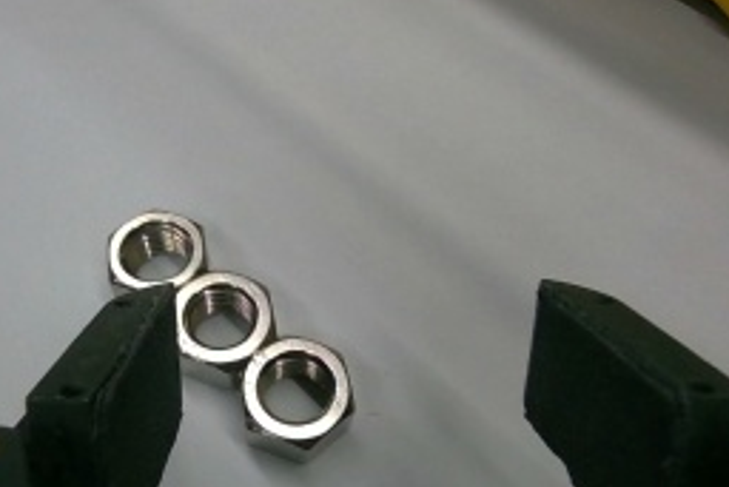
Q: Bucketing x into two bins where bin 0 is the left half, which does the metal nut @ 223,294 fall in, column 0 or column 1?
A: column 0
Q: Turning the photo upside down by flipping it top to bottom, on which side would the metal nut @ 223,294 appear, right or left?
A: left
